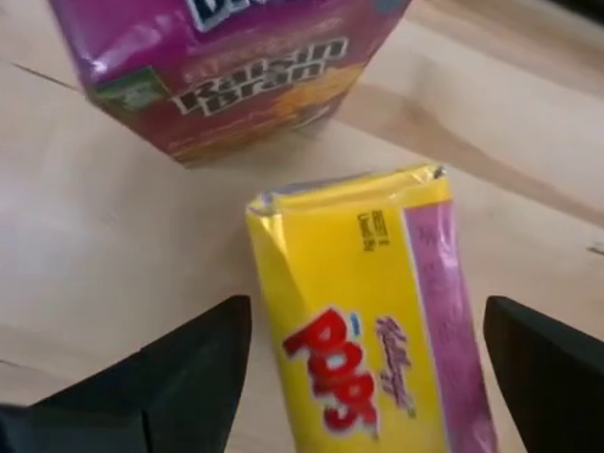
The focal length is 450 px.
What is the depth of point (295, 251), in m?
0.089
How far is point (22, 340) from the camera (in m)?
0.191
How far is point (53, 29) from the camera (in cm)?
18.7
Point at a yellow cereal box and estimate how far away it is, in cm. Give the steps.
Pixel: (365, 319)
Edges: (275, 354), (471, 317)
Span in pixels = √((471 - 275)² + (354 - 317)²) = 199 px
Actual span ≈ 4.1 cm
Depth = focal length · actual span / span in pixels = 450 · 4.1 / 199 = 9.3 cm
